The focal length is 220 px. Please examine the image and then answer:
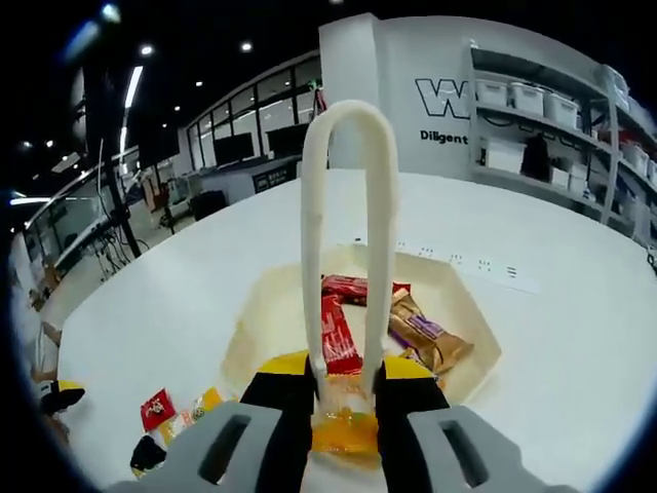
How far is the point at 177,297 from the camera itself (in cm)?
24.1

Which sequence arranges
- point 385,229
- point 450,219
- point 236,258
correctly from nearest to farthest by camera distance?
1. point 385,229
2. point 236,258
3. point 450,219

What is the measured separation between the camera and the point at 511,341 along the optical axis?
0.144 m

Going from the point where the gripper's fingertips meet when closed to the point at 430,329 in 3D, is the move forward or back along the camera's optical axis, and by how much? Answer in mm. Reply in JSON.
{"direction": "forward", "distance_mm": 24}

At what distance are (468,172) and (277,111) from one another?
10.634ft

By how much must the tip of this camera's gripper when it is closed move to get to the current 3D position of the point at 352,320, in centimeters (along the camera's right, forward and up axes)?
(0.0, 6.2, -0.2)

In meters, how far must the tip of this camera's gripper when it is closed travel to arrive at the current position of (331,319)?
0.050

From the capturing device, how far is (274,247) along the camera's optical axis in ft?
1.110

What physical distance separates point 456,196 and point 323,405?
578 millimetres

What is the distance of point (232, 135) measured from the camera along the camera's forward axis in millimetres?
3777

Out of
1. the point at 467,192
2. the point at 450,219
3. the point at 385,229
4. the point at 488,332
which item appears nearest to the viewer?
the point at 385,229

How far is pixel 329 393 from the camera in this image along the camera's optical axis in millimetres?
99

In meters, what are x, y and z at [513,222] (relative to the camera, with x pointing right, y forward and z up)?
(0.379, 0.357, 0.076)

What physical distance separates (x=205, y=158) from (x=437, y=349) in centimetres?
623.5

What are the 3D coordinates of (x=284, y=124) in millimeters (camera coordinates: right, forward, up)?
(-965, 3195, 2315)

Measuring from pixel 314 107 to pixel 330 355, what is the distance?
2.587 m

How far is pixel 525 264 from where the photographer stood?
236 millimetres

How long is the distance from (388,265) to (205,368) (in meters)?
0.191

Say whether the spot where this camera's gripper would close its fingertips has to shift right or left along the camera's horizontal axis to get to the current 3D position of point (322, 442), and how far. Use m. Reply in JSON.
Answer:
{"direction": "left", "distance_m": 0.020}

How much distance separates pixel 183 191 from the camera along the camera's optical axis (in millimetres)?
3689

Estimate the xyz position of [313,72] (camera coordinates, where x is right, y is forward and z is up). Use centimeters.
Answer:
(-42.2, 250.1, 294.4)

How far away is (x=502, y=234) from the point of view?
315mm

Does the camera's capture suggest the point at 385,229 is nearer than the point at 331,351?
Yes

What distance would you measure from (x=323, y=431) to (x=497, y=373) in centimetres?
14.1

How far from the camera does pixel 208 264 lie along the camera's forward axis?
0.309 metres

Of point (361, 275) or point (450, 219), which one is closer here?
point (361, 275)

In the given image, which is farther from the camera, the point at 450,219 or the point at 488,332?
the point at 450,219
